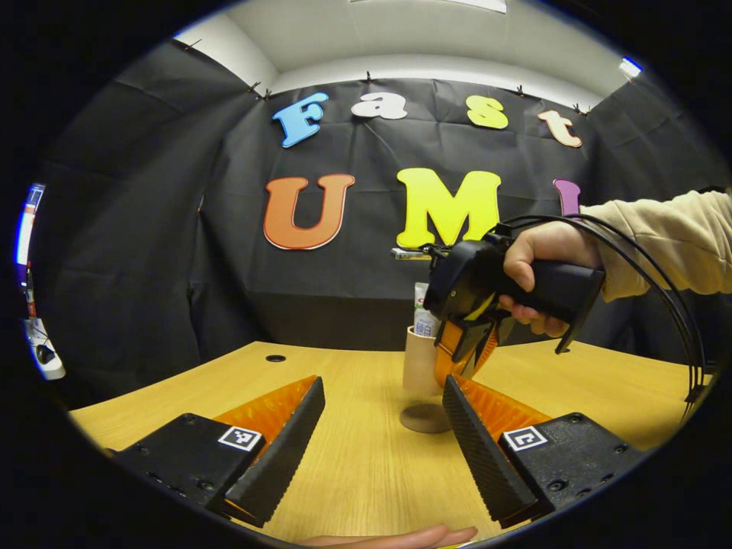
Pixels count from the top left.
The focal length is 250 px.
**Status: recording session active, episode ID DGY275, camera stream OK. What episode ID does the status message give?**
DGY275

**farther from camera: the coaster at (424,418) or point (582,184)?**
point (582,184)

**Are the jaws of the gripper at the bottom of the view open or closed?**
They are open.

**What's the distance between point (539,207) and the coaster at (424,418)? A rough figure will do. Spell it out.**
seven hundred eighty-four millimetres

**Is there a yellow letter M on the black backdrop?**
Yes, there is.

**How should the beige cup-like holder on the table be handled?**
Grip it gently around its sides and keep it upright so that what's inside doesn't fall out.

